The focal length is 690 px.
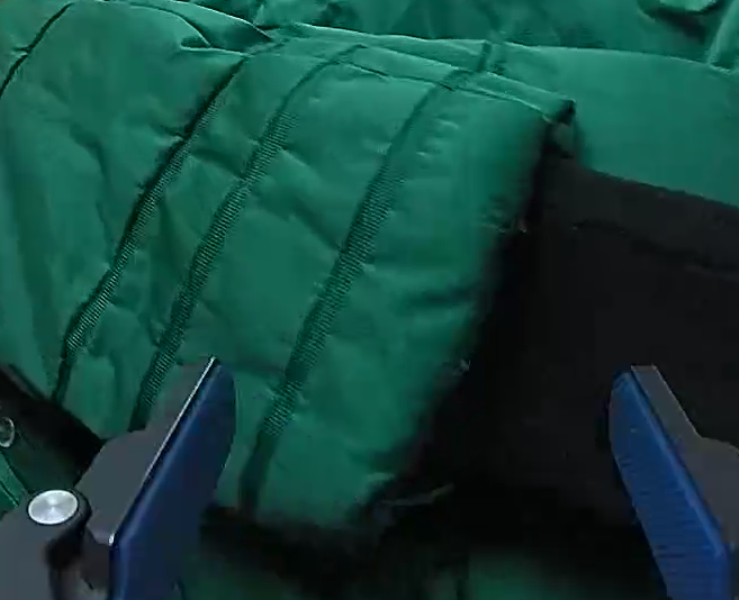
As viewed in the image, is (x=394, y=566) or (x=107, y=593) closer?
(x=107, y=593)

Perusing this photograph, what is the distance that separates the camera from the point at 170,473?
9.1 centimetres

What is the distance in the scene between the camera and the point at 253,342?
0.161 metres

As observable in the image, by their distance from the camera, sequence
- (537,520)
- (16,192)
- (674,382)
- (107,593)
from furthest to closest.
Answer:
(16,192) → (537,520) → (674,382) → (107,593)

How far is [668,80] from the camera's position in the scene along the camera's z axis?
0.665 ft

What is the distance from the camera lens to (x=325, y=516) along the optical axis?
0.145 metres

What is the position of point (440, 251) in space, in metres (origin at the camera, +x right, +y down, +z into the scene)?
(0.016, -0.011, 0.154)

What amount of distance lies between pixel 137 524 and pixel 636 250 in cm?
12.8

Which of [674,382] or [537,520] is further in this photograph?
[537,520]

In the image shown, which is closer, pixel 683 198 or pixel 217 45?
pixel 683 198

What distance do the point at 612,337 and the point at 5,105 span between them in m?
0.220

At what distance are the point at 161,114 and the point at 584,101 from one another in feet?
0.430

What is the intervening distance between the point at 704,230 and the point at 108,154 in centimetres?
17.0

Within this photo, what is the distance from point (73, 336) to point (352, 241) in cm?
8.5

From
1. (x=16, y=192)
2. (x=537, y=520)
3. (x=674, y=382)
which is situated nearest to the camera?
(x=674, y=382)

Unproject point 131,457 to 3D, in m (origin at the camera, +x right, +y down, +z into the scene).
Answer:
(-0.033, 0.023, 0.091)

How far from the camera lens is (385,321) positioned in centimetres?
15.1

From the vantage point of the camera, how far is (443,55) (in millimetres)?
226

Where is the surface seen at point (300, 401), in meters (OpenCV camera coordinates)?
(-0.015, 0.023, 0.152)

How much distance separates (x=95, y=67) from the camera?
214mm

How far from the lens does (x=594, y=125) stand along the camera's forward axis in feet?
0.640

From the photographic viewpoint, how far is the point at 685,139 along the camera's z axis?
18.7 centimetres
